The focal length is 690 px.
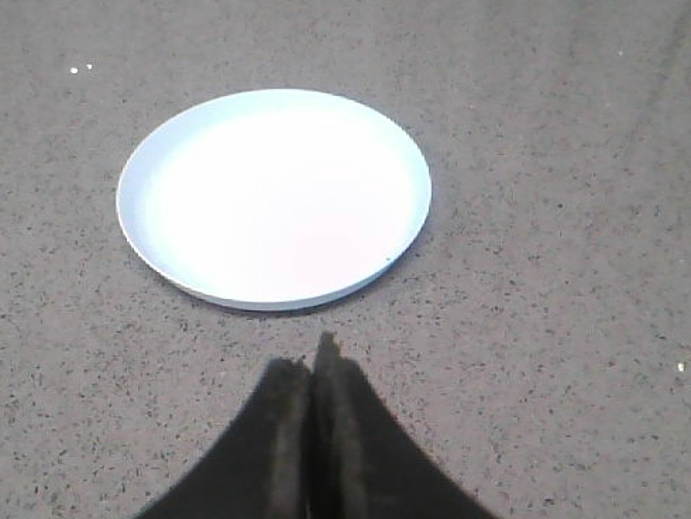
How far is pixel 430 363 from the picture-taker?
1.144 feet

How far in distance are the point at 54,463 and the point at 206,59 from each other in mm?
331

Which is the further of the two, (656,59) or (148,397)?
(656,59)

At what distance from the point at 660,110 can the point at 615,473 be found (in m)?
0.282

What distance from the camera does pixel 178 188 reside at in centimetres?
42.8

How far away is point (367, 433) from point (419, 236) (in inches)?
12.63

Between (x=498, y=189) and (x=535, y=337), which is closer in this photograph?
(x=535, y=337)

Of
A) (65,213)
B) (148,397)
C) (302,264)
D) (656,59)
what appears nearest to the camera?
(148,397)

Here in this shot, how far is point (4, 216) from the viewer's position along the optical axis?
0.412 metres

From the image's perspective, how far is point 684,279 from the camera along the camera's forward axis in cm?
38.5

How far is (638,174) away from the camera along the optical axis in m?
0.444

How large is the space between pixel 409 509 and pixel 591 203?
384mm

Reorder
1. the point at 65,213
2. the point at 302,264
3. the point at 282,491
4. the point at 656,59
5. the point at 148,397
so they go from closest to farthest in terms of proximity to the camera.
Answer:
the point at 282,491, the point at 148,397, the point at 302,264, the point at 65,213, the point at 656,59

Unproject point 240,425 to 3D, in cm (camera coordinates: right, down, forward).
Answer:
(-1.4, 2.3, 9.5)

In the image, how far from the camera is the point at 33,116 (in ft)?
1.570

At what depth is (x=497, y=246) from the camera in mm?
402

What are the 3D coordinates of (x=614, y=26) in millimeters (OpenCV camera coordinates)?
(215, -188, 568)

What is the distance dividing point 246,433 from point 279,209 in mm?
333

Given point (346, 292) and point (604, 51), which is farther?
point (604, 51)

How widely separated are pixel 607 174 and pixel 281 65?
24.7 cm

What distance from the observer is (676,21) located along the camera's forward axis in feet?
1.876

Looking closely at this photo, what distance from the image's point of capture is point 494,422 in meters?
0.328

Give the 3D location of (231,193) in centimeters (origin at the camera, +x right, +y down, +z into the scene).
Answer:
(-7.1, -4.1, 42.8)
